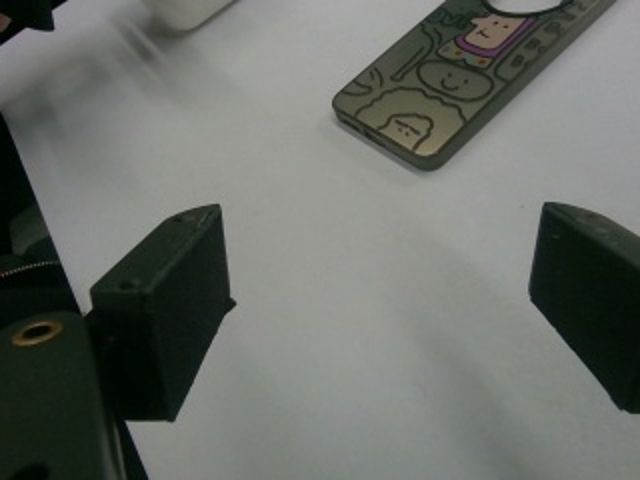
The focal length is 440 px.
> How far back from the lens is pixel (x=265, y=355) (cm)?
Roughly 18.8 cm.
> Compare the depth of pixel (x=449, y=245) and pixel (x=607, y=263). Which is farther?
pixel (x=449, y=245)
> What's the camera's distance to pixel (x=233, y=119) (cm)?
It's about 28.5 cm away.
